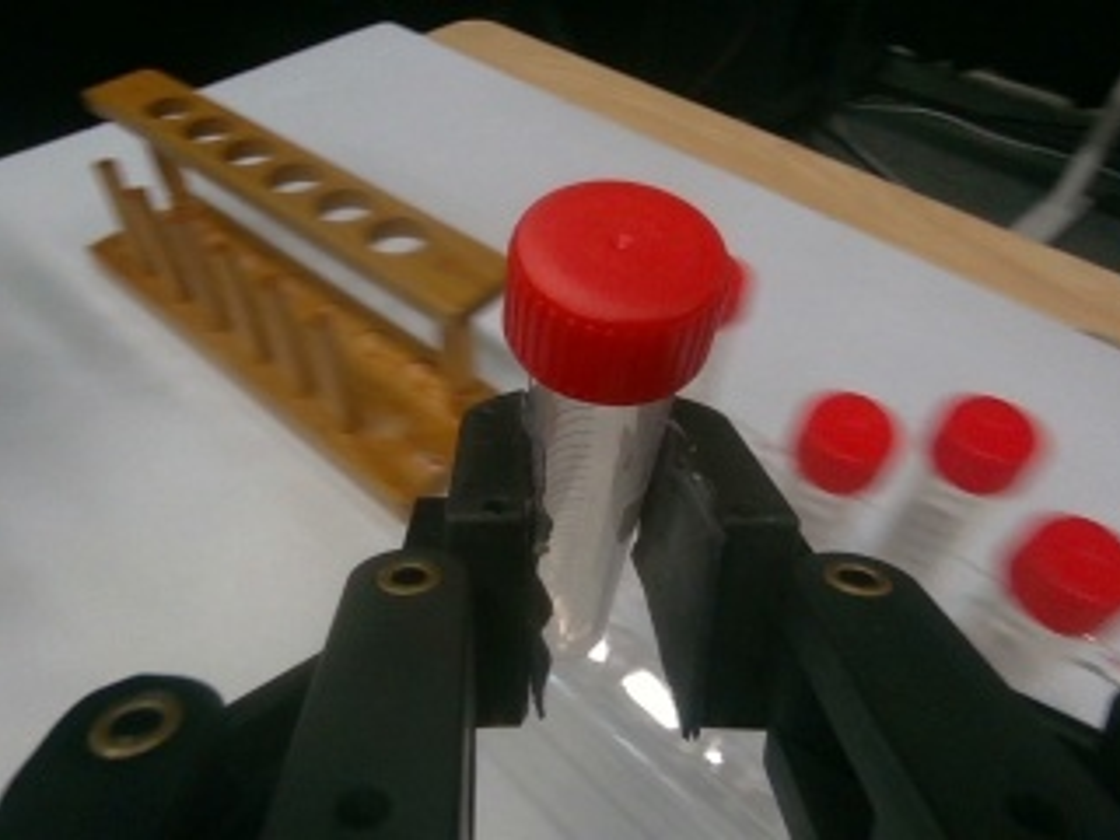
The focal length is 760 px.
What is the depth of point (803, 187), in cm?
49.0
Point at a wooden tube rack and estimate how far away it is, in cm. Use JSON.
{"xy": [372, 393], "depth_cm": 31.9}
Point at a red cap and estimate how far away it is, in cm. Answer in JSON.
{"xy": [621, 264], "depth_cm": 5.7}
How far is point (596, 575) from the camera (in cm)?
9.5
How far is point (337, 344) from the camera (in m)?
0.273
